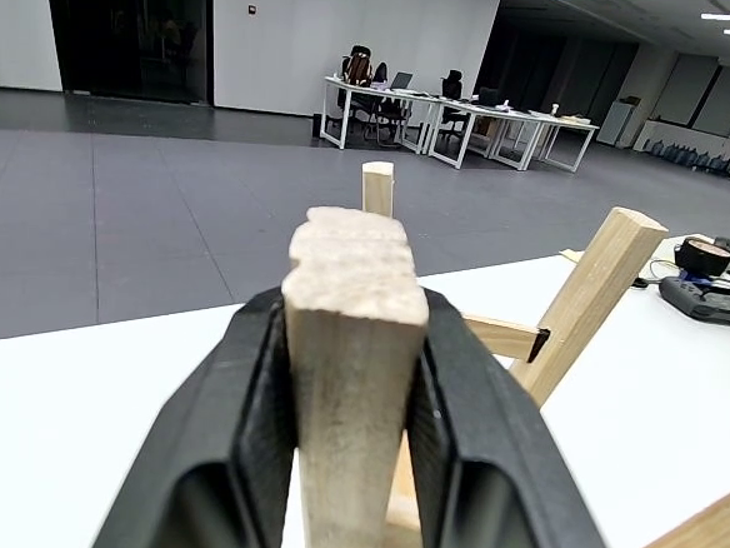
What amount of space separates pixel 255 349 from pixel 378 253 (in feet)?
0.098

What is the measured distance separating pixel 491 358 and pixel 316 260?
36 millimetres

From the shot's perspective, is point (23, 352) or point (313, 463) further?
point (23, 352)

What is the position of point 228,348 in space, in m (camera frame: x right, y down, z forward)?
(-0.023, 0.013, 0.064)

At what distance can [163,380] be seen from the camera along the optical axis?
348 mm

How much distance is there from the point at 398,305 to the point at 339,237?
24 millimetres

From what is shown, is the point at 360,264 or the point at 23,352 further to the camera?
the point at 23,352

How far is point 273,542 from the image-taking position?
2.51 inches

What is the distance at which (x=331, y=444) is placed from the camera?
7.6 cm

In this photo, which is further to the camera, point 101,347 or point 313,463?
point 101,347

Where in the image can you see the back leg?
[376, 188]

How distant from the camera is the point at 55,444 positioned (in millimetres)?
279

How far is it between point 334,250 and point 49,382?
0.372 metres

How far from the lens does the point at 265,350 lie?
0.064 m

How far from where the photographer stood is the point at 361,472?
0.080 m

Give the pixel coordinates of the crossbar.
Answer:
(498, 334)

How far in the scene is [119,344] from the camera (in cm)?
37.5

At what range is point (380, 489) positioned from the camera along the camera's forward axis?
83mm

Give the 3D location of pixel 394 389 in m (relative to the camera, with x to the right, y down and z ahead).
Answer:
(0.005, 0.021, 0.067)
